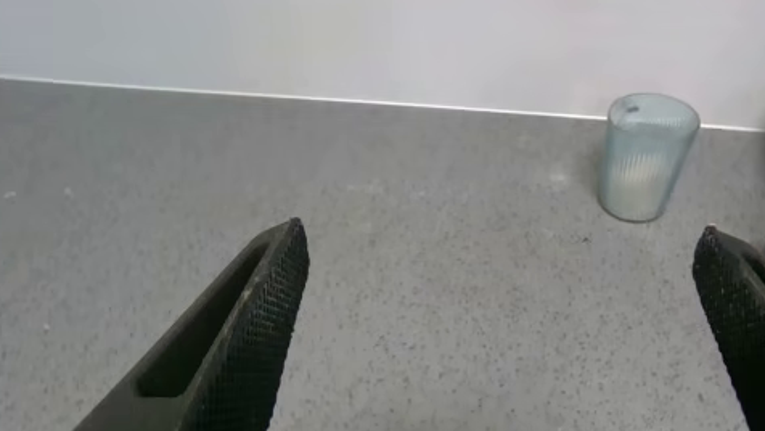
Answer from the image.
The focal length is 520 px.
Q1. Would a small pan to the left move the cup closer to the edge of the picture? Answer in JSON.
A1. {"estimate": "yes"}

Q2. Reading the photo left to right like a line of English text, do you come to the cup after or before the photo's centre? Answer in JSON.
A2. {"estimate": "after"}

